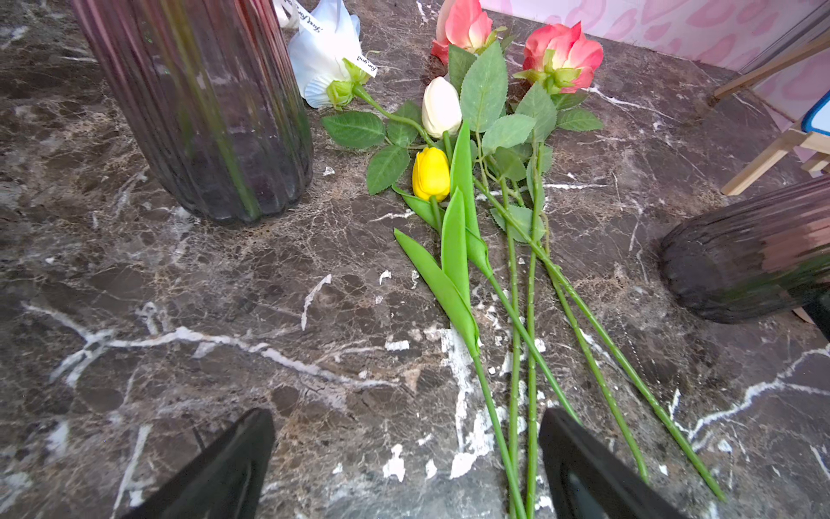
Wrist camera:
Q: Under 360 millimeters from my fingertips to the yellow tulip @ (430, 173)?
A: Yep
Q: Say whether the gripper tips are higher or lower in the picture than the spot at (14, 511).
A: Higher
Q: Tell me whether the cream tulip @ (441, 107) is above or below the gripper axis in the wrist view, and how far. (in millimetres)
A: Up by 83 millimeters
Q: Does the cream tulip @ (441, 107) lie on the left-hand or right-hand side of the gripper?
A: Right
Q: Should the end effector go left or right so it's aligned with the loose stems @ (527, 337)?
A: Right
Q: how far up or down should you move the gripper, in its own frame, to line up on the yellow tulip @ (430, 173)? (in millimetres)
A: Up by 37 millimeters
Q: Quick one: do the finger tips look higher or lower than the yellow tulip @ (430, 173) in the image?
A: Lower
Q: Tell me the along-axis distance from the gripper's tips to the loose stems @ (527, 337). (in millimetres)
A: 115 millimeters
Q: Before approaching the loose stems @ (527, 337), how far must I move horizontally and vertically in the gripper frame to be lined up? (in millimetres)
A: Right by 95 millimeters / down by 67 millimeters
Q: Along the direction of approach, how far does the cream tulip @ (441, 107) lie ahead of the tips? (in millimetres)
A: 235 millimeters
